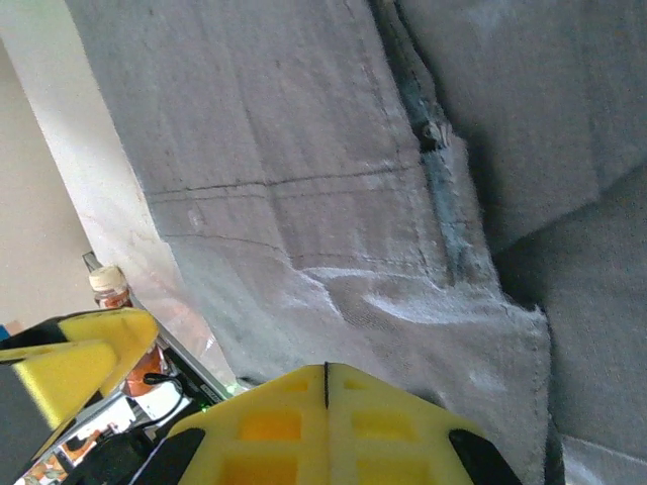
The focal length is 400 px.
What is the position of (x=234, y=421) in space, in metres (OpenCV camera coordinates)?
(-0.015, 0.031, 0.068)

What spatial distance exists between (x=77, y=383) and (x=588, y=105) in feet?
0.736

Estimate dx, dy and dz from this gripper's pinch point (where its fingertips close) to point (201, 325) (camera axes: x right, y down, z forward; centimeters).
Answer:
(-10.7, 4.0, 25.6)

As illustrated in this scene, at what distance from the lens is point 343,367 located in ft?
0.290

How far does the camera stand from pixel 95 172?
354 mm

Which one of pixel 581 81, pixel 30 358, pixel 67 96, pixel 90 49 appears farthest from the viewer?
pixel 67 96

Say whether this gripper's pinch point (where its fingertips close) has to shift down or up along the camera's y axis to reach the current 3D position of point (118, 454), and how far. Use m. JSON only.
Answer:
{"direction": "down", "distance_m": 0.170}

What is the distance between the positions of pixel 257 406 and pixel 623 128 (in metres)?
0.088

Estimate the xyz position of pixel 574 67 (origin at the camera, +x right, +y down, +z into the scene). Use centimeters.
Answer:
(5.0, -3.5, 7.8)

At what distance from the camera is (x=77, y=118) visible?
0.320m

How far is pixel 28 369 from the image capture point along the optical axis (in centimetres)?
17.7

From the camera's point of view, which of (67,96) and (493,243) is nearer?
(493,243)

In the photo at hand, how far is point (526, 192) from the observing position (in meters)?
0.095

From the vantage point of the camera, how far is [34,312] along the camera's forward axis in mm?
569

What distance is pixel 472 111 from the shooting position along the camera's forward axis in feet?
0.313

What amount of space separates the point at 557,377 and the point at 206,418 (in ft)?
0.329

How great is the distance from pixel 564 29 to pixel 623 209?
39 millimetres

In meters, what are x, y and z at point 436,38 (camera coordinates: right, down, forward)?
(0.027, -0.049, 0.094)

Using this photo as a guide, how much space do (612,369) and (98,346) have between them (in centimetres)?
21.3

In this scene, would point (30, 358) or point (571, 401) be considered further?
point (30, 358)

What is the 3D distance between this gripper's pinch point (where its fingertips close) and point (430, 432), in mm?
35

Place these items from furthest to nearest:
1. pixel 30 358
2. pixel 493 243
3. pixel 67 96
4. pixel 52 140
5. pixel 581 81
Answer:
pixel 52 140, pixel 67 96, pixel 30 358, pixel 493 243, pixel 581 81

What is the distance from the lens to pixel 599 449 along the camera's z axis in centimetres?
11.4

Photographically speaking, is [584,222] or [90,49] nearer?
[584,222]

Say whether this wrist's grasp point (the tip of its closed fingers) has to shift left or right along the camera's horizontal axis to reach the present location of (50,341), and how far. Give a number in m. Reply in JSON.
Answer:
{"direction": "left", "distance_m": 0.175}

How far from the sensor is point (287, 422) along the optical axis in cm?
7.1

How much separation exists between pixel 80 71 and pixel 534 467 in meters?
0.337
